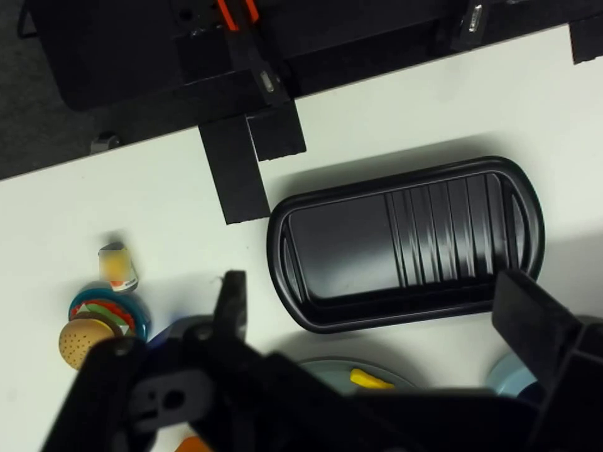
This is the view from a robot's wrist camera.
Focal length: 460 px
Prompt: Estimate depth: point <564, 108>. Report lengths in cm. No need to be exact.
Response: 42 cm

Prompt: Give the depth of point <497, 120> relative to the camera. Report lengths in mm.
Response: 433 mm

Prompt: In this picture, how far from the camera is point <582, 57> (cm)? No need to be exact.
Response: 41 cm

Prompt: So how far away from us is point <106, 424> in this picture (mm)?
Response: 83 mm

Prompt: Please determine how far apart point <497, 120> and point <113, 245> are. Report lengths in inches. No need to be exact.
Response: 16 in

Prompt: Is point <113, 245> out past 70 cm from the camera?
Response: Nope

